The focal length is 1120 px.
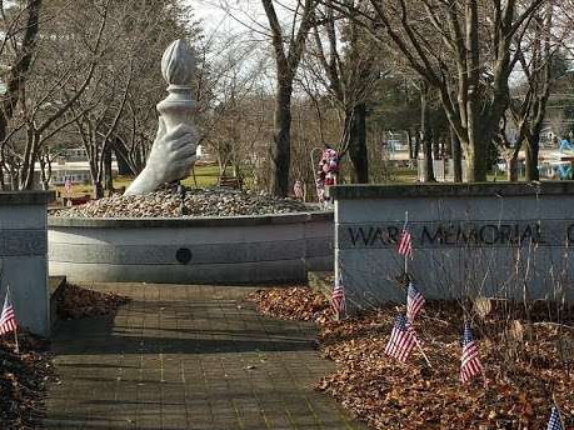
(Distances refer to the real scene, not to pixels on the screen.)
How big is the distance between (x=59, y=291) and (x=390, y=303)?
4297 millimetres

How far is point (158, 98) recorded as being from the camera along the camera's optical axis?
39313 millimetres

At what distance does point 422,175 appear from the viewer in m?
57.4

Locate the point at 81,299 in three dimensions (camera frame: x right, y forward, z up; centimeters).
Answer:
(-273, 1475, -113)

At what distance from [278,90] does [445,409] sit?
2060 centimetres

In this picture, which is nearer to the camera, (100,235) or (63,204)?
(100,235)

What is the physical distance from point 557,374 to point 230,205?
35.2 feet

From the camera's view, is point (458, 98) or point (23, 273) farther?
point (458, 98)

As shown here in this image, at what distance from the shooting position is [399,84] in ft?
173

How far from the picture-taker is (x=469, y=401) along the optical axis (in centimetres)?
855

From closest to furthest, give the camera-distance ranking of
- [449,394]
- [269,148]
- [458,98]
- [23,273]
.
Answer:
[449,394] → [23,273] → [458,98] → [269,148]

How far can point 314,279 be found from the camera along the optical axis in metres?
15.5

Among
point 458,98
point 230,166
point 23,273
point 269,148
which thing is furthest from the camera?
point 230,166

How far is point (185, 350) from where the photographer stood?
1166 centimetres

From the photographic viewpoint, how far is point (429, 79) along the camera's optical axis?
49.8ft

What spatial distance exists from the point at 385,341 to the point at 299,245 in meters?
7.64

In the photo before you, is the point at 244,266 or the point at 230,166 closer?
the point at 244,266

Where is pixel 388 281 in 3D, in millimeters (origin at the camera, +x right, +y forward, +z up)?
(1178, 13399, -786)

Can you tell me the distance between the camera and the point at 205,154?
7163 cm

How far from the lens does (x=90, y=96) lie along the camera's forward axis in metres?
29.2

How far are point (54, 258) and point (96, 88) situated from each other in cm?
1157

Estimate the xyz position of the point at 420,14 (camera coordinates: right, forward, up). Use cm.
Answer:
(226, 1941, 342)

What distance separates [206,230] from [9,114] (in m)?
4.02
